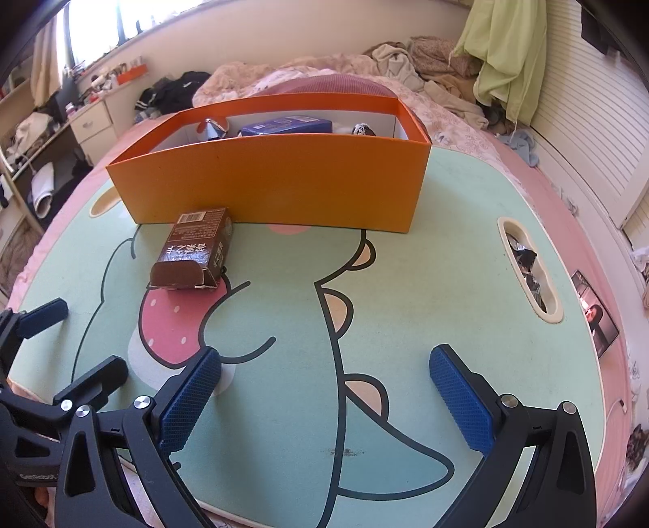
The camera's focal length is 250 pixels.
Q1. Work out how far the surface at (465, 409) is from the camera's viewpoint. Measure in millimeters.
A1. About 70 mm from the camera.

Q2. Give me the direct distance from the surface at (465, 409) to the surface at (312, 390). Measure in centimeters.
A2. Estimated: 6.5 cm.

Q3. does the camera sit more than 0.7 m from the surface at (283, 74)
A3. no

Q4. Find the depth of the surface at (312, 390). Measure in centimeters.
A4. The camera is 10.4 cm from the surface at (312, 390).

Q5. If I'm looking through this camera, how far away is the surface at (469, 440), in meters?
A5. The camera is 0.062 m from the surface at (469, 440).

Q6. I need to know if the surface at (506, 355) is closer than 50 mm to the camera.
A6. no

